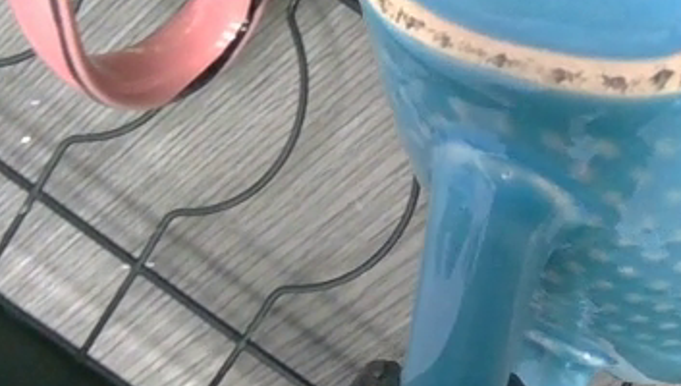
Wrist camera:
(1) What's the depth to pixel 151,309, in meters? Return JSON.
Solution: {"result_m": 0.263}
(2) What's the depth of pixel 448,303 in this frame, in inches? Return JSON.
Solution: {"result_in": 3.9}
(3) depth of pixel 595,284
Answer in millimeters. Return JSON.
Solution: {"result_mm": 106}
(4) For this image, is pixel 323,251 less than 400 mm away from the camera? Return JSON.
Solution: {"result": true}
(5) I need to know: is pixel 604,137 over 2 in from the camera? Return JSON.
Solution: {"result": true}
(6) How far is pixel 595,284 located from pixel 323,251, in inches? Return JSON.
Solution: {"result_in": 5.7}
